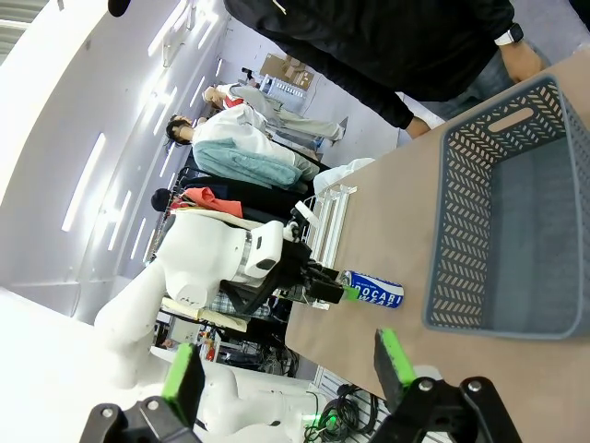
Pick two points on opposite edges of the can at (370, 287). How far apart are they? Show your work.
Real size ≈ 4.8 cm
Edge pixels: (367, 302), (374, 277)
Size in pixels = √((374 - 367)² + (302 - 277)²) = 26 px
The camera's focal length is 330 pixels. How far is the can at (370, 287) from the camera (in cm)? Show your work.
Distance from the camera = focal length × real size / size in pixels = 330 × 4.8 / 26 = 60.9 cm
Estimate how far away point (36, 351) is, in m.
1.067
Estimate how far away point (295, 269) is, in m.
0.540
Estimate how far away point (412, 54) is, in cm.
62.4
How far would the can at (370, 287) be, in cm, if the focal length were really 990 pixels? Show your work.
Distance from the camera = focal length × real size / size in pixels = 990 × 4.8 / 26 = 182.8 cm
